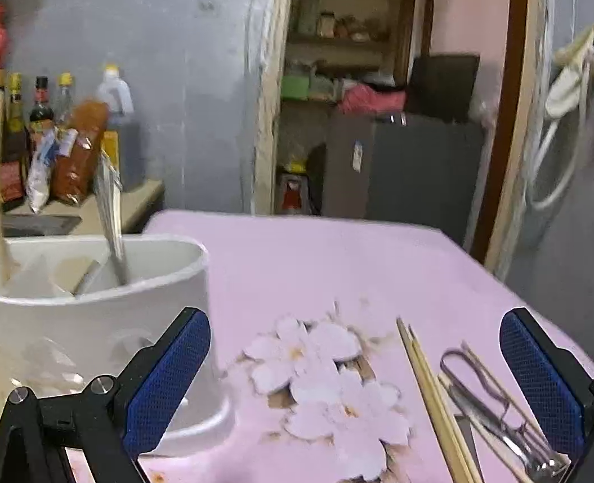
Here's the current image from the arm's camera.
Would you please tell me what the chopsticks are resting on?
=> The chopsticks are resting on the pink table.
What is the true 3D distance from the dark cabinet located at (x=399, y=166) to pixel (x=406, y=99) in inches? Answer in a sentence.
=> The direct distance between the dark cabinet located at (x=399, y=166) and pixel (x=406, y=99) works out to 24.1 inches.
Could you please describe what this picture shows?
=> A gripper's two blue-padded fingers reach toward a pink floral table holding a white container, chopsticks and metal utensils, with bottles on a counter and a doorway behind.
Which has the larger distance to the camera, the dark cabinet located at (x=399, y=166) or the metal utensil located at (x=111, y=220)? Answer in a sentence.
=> Measured from the camera, the farther of the dark cabinet located at (x=399, y=166) and the metal utensil located at (x=111, y=220) is the dark cabinet.
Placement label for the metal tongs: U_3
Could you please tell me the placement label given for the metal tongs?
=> U_3
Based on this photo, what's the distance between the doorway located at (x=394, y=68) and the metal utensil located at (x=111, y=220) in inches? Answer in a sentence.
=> The segment joining the doorway located at (x=394, y=68) and the metal utensil located at (x=111, y=220) has a length of 78.9 inches.
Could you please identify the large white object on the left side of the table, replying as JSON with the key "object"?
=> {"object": "utensil holder"}
